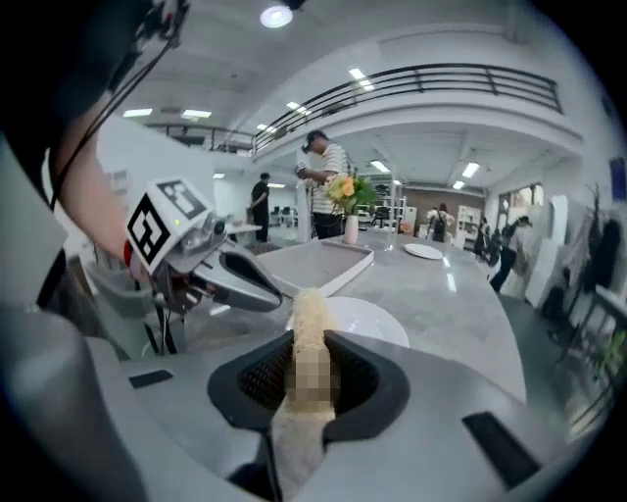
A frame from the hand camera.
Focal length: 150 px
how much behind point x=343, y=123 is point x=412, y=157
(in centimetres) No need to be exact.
80 cm

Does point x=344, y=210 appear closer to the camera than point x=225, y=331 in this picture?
No

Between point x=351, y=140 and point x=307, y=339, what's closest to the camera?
Point x=307, y=339

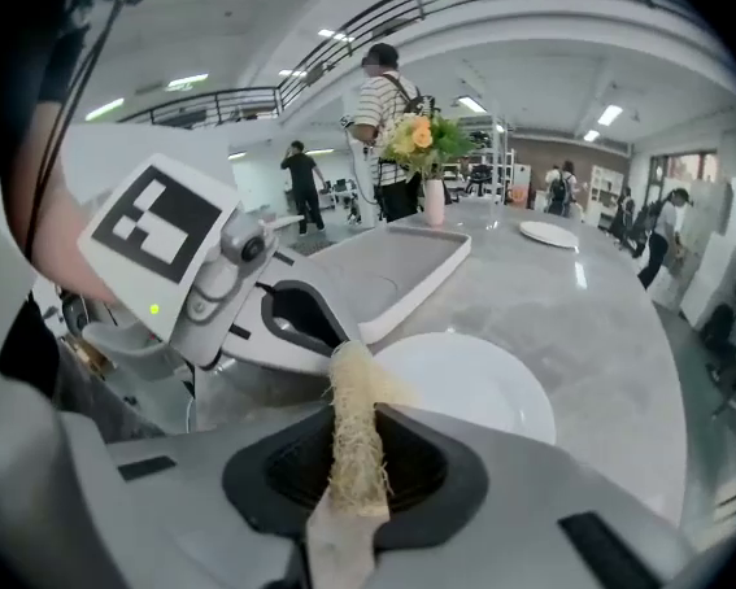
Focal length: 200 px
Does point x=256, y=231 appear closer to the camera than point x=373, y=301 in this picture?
Yes

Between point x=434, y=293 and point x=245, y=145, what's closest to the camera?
Point x=434, y=293

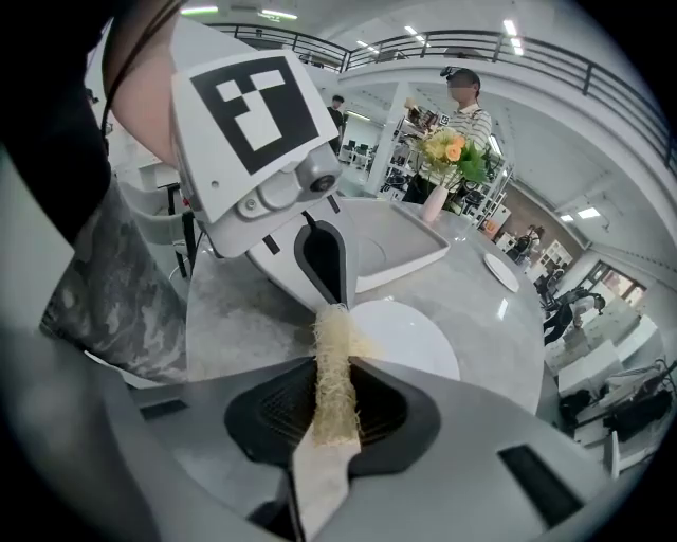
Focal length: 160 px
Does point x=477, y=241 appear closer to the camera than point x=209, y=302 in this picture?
No

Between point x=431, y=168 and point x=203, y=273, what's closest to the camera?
Point x=203, y=273

